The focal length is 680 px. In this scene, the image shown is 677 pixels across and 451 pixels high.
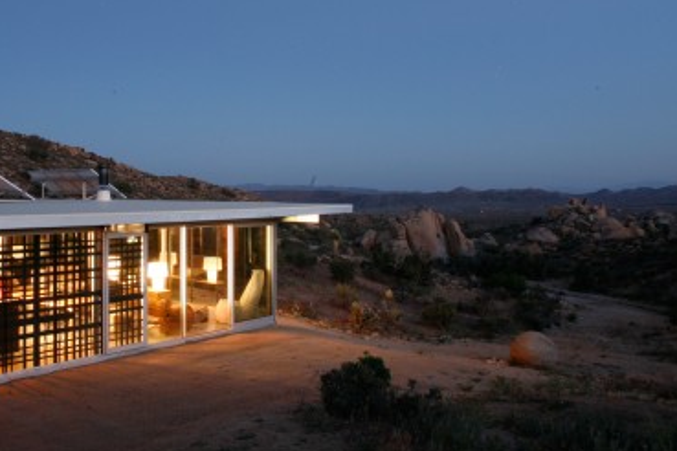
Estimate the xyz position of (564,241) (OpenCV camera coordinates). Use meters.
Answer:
(12.55, 0.78, 41.25)

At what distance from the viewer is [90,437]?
267 inches

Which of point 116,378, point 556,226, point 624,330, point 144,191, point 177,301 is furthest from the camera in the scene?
point 556,226

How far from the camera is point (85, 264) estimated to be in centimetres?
942

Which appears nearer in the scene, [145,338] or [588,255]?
[145,338]

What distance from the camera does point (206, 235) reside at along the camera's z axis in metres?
11.4

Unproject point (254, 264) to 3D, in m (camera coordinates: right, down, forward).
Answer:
(-1.57, 0.71, 12.42)

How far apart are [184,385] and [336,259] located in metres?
16.5

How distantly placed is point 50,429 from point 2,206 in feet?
12.4

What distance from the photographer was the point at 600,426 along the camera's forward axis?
23.9 ft

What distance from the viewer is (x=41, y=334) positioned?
8.95 metres

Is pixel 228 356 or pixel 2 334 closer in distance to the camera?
pixel 2 334

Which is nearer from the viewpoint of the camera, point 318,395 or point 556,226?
point 318,395

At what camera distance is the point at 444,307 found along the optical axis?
19095mm

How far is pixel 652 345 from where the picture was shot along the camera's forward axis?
17639 mm

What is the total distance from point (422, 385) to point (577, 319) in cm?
1255

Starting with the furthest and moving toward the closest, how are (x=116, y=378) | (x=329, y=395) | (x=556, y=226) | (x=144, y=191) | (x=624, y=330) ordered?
(x=556, y=226)
(x=144, y=191)
(x=624, y=330)
(x=116, y=378)
(x=329, y=395)

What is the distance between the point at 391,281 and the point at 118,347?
15.2m

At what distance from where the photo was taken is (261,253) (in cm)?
1247

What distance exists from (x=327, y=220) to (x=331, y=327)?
2614 cm

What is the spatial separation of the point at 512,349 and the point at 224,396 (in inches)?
261

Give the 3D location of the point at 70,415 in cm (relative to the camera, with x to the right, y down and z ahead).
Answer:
(-301, 213, 746)

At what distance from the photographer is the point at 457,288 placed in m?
25.0
